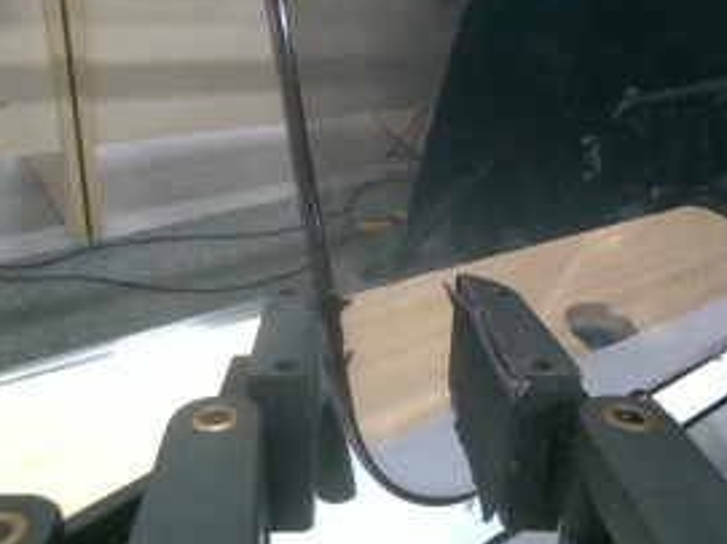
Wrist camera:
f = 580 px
[INFO] d(the spot at pixel <186, 435>, the spot at pixel <140, 71>) (centimeters): 129.0
[INFO] which farther the spot at pixel <20, 143> vs the spot at pixel <186, 435>: spot at pixel <20, 143>
[INFO] straight-line distance the spot at pixel <140, 328> to the spot at pixel <20, 143> (centimeters): 43.3
[INFO] depth reading for the spot at pixel <54, 60> (centimeters): 106.9
[INFO] the spot at pixel <44, 400> z-depth (centimeters): 23.7
[INFO] depth reading for the spot at pixel <140, 71> (centimeters): 119.5
[INFO] depth at the spot at pixel <6, 52> (centimeters): 100.9
